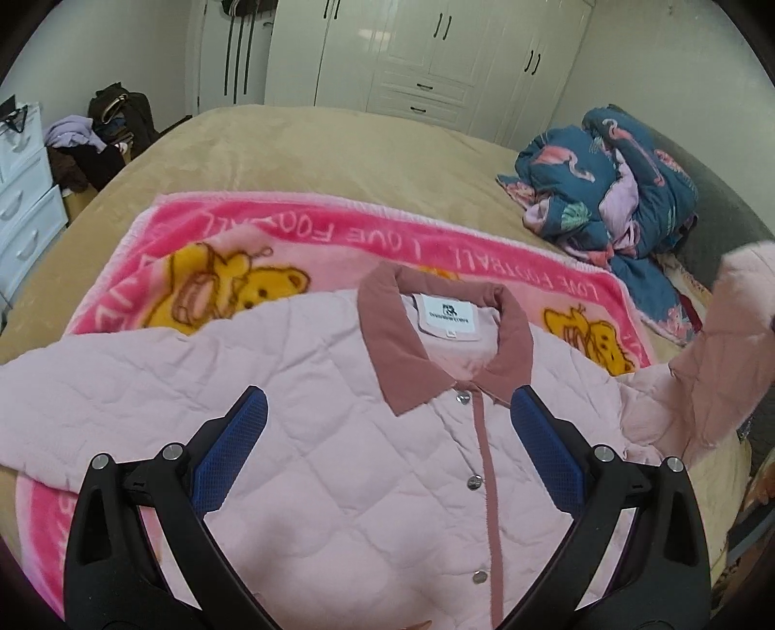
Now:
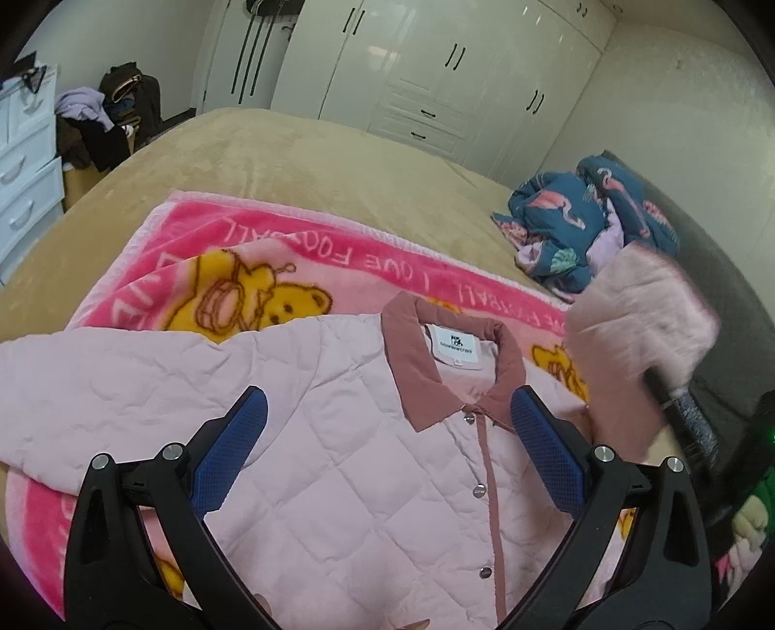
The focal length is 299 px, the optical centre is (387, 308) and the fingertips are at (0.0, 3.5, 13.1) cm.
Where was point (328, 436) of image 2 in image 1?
[293, 424]
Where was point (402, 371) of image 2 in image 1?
[378, 349]
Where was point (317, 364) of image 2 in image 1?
[282, 348]
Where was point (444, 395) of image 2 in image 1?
[430, 372]
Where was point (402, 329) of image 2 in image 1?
[378, 302]
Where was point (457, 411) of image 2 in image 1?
[448, 389]
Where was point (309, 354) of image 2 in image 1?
[275, 338]
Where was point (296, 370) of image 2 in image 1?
[261, 355]
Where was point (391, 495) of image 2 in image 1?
[364, 489]
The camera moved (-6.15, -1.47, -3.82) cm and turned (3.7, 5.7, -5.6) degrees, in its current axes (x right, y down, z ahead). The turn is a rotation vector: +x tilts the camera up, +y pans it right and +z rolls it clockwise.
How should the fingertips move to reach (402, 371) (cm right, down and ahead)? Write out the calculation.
Match in image 1: (378, 349)
Lens distortion: small
Corrected for the turn = (378, 349) rotated by (-3.7, -5.7, 5.6) degrees = (343, 367)
Shift in x = 343 - 402 = -59 px
Pixels from centre = 343 - 387 = -44 px
Depth = (focal length × move right - pixels from centre × move ahead) / shift = (299 × (-6.15) - (-44) × (-3.82)) / (-59) = (-1838.85 - 168.08) / (-59) = -2006.93 / (-59) = 34.0 cm
Right of the camera = (x - centre x) × depth / focal length = (402 - 387) × 34.0 / 299 = 1.7 cm
Down from the camera = (y - centre y) × depth / focal length = (371 - 308) × 34.0 / 299 = 7.2 cm
Offset = (right, down, depth) - fingertips = (1.7, 7.2, 34.0) - (0.0, 3.5, 13.1) = (1.7, 3.7, 20.9) cm
Between the fingers? no
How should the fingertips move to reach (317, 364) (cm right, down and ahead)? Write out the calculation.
Match in image 1: (282, 348)
Lens distortion: small
Corrected for the turn = (282, 348) rotated by (-3.7, -5.7, 5.6) degrees = (241, 357)
Shift in x = 241 - 317 = -76 px
Pixels from centre = 241 - 387 = -146 px
Depth = (focal length × move right - pixels from centre × move ahead) / shift = (299 × (-6.15) - (-146) × (-3.82)) / (-76) = (-1838.85 - 557.72) / (-76) = -2396.57 / (-76) = 31.5 cm
Right of the camera ≈ -7.7 cm
Down from the camera ≈ 6.1 cm
Offset = (right, down, depth) - fingertips = (-7.7, 6.1, 31.5) - (0.0, 3.5, 13.1) = (-7.7, 2.6, 18.4) cm
Between the fingers? no
